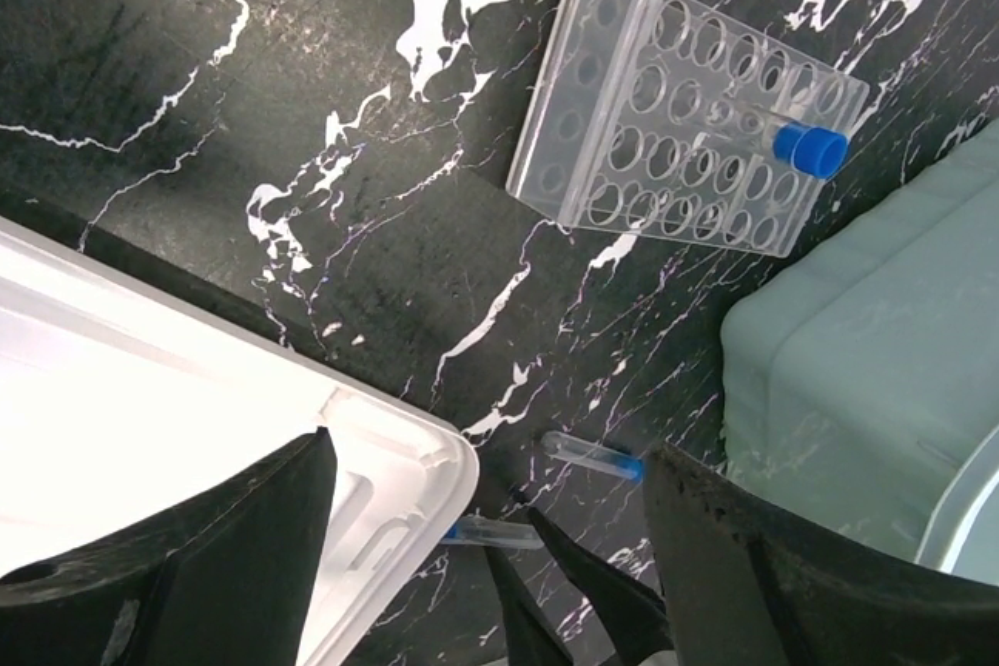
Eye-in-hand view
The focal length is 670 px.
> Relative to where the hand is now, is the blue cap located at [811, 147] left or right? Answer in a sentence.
To grasp the blue cap located at [811, 147], the jaws have to slide right.
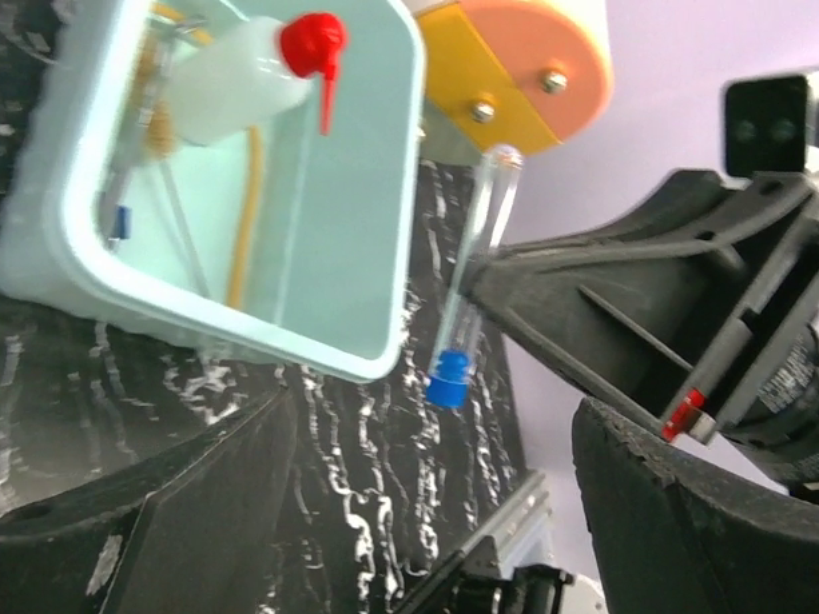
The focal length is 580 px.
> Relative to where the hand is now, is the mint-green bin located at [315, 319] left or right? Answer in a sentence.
To grasp the mint-green bin located at [315, 319], the jaws have to slide left.
